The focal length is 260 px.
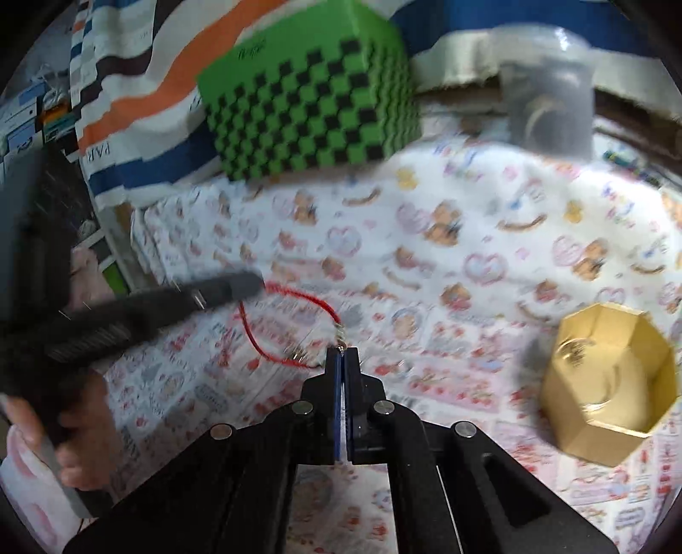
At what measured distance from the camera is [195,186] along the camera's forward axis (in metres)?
0.341

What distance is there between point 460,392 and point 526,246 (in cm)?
12.1

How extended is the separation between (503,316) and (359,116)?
0.204 metres

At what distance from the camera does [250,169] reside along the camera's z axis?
219mm

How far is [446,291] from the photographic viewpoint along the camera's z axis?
0.225 m

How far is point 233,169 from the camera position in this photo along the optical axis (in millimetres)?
228

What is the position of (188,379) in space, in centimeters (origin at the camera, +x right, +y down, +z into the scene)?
(-14.9, 9.0, 21.1)

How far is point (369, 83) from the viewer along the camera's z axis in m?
0.128

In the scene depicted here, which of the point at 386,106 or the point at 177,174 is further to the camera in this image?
the point at 177,174

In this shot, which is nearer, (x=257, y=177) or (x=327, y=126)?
(x=327, y=126)

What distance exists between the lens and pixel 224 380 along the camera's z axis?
207mm

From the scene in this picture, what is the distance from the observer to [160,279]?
1.718ft

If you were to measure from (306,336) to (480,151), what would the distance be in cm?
21.3

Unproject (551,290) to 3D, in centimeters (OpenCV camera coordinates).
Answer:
(17.6, 0.3, 16.7)

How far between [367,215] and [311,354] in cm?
12.9

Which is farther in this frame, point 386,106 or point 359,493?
point 386,106

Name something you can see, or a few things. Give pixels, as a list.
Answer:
- red cord (313, 297)

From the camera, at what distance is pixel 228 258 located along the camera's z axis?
0.371m
